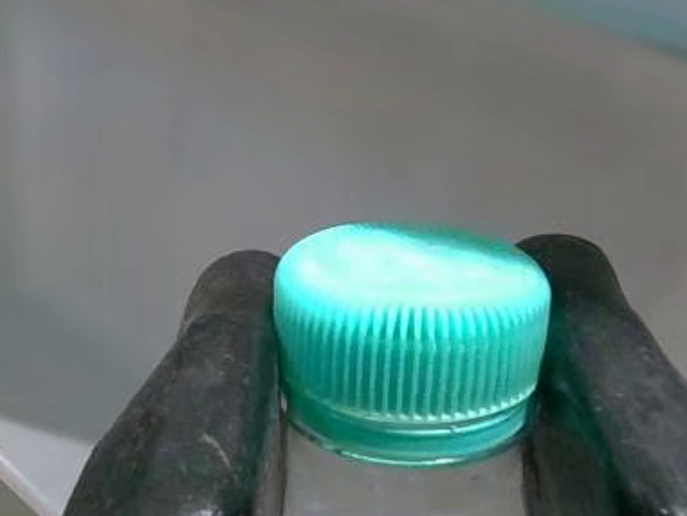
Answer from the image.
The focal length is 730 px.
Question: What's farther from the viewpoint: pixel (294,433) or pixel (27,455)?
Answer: Pixel (27,455).

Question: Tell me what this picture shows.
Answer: Two dark gripper fingers are on either side of a clear bottle with a ribbed teal screw cap, against a plain grey background.

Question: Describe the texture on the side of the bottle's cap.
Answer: The side is covered in fine vertical ridges.

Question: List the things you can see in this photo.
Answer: Bottle, teal cap, two dark gripper fingers

